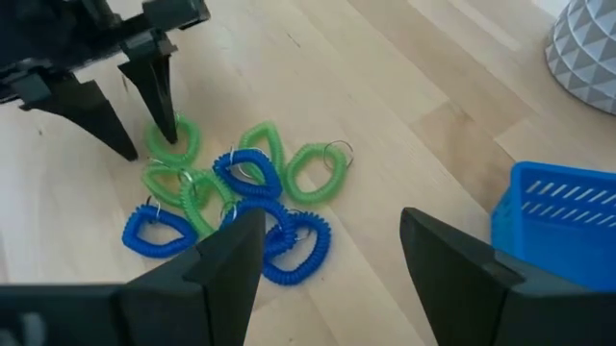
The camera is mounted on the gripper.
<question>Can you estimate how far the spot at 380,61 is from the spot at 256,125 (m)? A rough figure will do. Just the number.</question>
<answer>0.13</answer>
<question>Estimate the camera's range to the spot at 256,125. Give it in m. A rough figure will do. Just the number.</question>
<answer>0.27</answer>
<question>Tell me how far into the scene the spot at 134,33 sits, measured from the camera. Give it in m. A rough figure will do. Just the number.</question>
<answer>0.22</answer>
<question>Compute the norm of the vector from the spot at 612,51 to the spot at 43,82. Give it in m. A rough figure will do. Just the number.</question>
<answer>0.40</answer>
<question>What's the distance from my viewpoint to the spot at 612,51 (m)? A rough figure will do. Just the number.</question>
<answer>0.22</answer>
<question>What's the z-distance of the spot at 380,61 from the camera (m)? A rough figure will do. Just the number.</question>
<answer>0.29</answer>
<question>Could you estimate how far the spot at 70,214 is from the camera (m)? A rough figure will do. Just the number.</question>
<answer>0.26</answer>
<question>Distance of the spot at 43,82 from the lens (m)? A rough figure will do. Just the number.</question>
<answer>0.21</answer>
